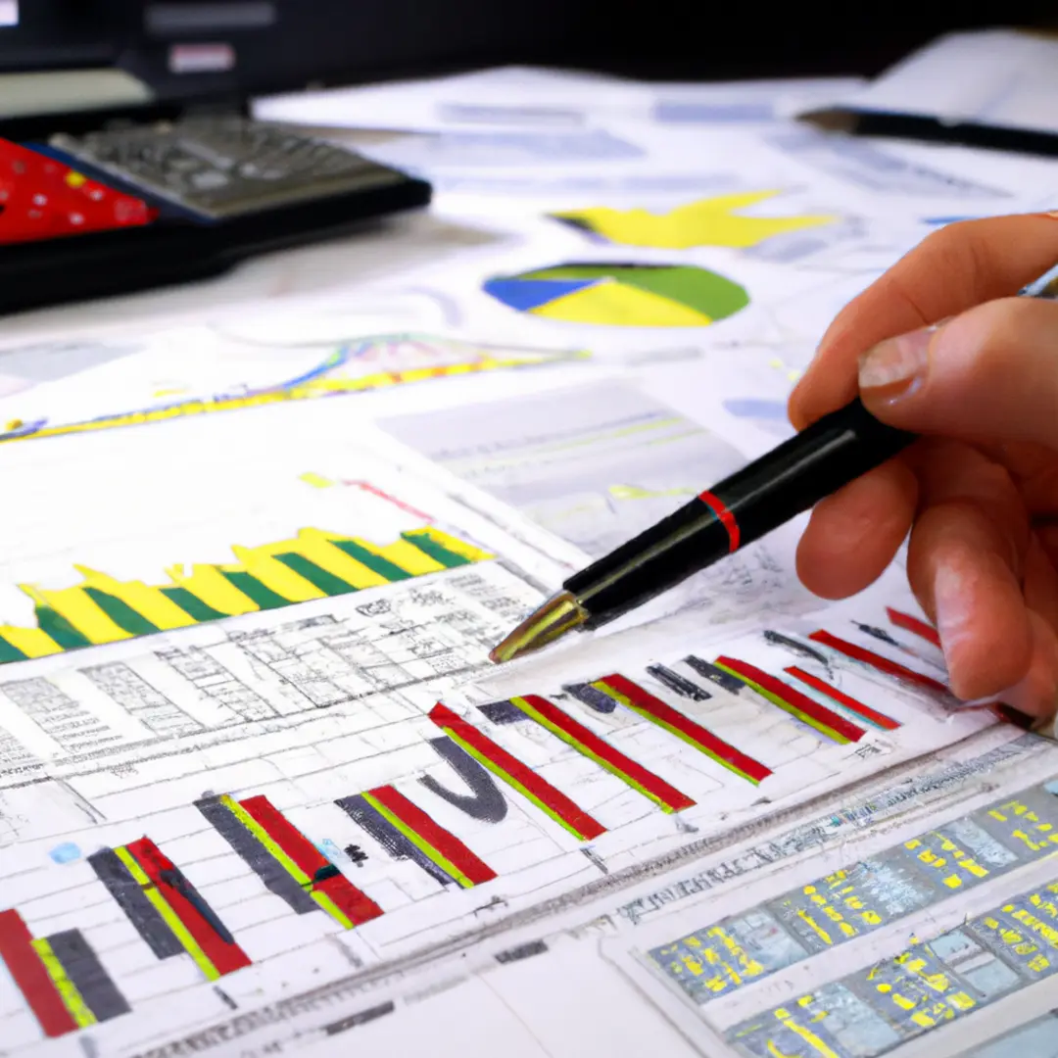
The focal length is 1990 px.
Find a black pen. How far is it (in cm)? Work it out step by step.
Pixel: (714, 525)
Endpoints: (492, 658), (891, 426)
Size in pixels = √((891 - 492)² + (658 - 426)²) = 462 px
Real size ≈ 6.5 cm
Distance from the camera = focal length × real size / size in pixels = 1990 × 6.5 / 462 = 28.0 cm
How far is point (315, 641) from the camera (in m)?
0.276
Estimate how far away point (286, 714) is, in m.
0.260
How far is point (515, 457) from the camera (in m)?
0.332
